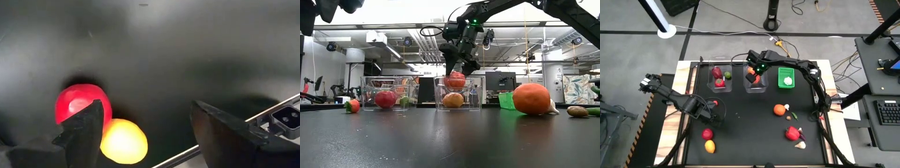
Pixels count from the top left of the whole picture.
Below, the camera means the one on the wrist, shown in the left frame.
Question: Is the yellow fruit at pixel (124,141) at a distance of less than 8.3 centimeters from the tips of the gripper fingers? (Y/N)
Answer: N

